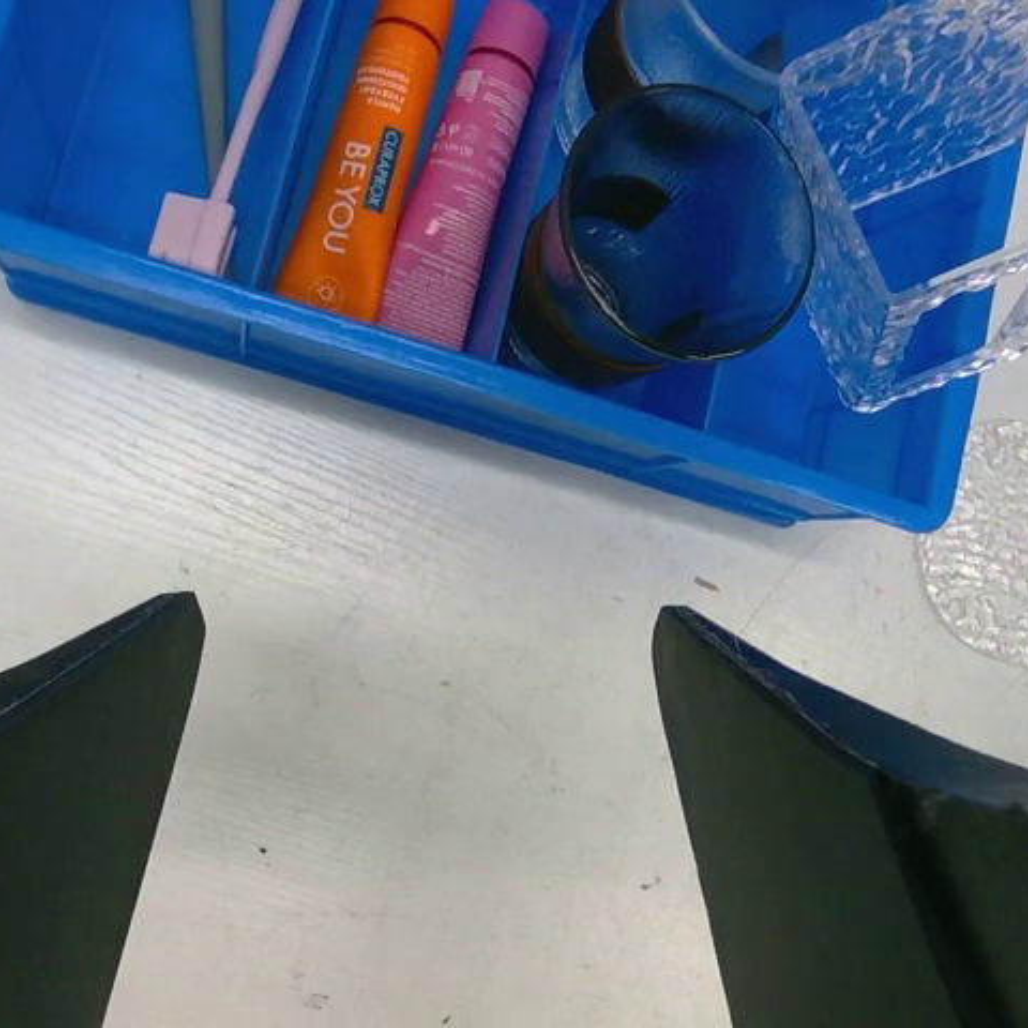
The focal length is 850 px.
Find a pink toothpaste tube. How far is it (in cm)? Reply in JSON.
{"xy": [452, 204], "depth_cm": 31.1}
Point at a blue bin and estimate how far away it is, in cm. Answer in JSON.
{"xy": [58, 133], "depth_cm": 29.2}
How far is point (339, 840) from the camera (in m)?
0.326
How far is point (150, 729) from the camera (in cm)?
12.7
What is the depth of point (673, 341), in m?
0.295
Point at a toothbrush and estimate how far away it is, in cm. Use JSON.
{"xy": [195, 230], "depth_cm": 25.2}
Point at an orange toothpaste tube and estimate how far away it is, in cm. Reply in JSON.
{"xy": [343, 245], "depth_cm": 30.2}
